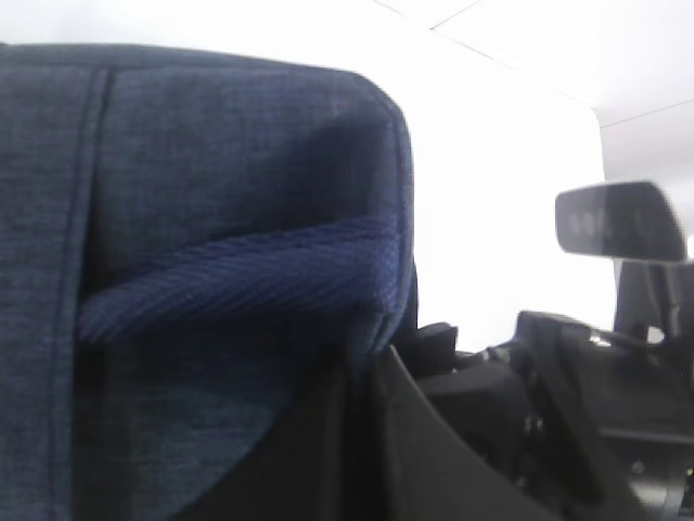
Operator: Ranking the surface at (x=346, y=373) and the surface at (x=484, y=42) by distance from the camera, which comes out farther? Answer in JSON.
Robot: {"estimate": "surface at (x=484, y=42)"}
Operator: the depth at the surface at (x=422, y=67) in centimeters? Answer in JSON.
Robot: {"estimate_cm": 51.5}
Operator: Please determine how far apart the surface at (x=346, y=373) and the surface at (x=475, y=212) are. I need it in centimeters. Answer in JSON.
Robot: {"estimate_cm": 45.8}
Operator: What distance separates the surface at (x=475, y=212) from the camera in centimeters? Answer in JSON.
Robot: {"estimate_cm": 53.8}
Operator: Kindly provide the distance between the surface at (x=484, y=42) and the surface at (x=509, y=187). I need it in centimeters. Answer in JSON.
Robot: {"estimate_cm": 15.6}
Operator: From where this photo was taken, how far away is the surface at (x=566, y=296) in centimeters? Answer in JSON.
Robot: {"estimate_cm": 62.5}
